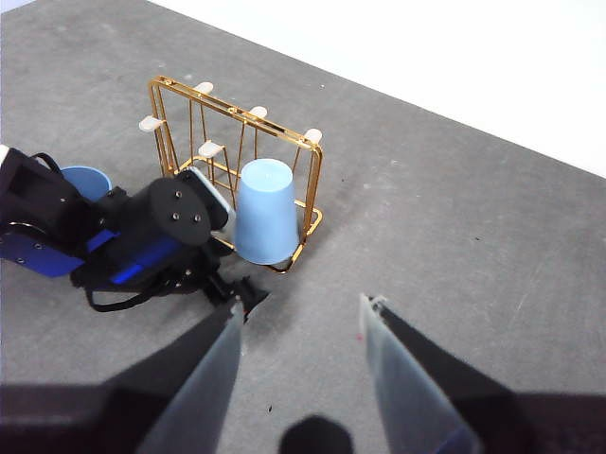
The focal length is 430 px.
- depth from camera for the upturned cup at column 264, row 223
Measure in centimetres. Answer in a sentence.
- In camera coordinates, the upturned cup at column 264, row 223 has a depth of 47.0 centimetres.
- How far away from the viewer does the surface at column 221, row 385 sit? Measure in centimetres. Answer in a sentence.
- The camera is separated from the surface at column 221, row 385 by 10.5 centimetres.
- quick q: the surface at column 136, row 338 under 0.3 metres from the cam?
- no
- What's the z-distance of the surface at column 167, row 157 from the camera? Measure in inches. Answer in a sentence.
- The distance from the camera to the surface at column 167, row 157 is 22.3 inches.
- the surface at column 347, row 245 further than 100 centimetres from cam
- no
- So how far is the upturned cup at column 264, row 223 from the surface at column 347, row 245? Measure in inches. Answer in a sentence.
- The real-world distance between the upturned cup at column 264, row 223 and the surface at column 347, row 245 is approximately 6.5 inches.
